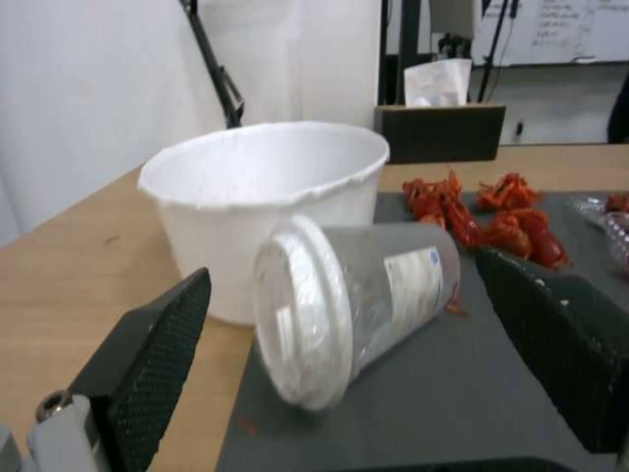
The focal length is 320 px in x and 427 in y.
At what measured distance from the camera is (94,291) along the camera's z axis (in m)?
0.323

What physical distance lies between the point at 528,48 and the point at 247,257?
2.788m

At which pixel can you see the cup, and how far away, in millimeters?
(348,308), 176 millimeters

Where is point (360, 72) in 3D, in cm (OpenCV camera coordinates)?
(9.4, -25.3, 64.1)

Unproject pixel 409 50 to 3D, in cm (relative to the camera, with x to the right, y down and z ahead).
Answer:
(23.4, -34.6, 77.0)

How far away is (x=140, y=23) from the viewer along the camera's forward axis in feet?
2.171

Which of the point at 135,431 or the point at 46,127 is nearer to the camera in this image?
the point at 135,431

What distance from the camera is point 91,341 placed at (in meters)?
0.270

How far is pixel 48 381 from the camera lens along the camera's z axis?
23.8 centimetres

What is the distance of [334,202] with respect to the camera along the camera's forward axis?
0.756ft

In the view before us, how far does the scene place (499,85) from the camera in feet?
8.327

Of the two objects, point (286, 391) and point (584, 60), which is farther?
point (584, 60)

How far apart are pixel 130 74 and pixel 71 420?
0.786m

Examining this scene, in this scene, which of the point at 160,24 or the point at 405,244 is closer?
the point at 405,244

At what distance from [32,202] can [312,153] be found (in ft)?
2.700

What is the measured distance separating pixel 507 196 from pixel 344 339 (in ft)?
1.194

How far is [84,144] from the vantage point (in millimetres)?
752

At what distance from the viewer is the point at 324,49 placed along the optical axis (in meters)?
0.634
